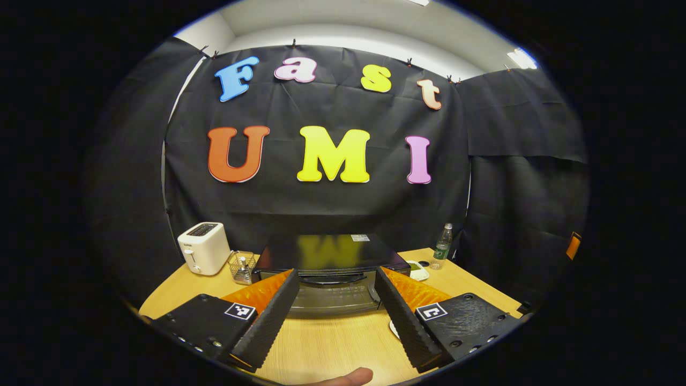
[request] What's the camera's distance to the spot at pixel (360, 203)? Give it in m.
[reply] 0.779 metres.
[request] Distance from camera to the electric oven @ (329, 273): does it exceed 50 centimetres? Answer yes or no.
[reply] No.
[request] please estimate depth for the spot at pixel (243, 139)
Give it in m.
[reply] 0.636 metres.
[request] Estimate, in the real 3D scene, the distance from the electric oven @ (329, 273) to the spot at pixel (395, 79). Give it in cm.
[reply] 112.5 centimetres.
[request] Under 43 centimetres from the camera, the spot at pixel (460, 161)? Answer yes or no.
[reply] No.
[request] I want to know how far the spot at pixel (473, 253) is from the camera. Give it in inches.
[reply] 28.9 inches.
